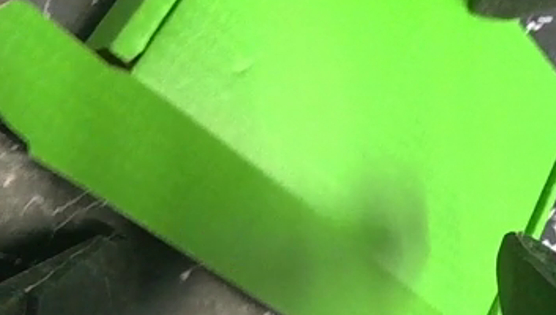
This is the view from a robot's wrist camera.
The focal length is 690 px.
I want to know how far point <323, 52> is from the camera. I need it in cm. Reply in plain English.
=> Measured from the camera, point <323, 52> is 15.4 cm away.
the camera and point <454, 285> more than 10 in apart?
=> no
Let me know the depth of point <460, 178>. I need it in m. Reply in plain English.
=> Seen from the camera, point <460, 178> lies at a depth of 0.177 m.
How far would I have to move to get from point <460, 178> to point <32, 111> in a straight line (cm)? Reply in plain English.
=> The segment joining point <460, 178> and point <32, 111> has a length of 10.5 cm.
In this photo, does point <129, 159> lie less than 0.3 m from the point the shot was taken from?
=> yes
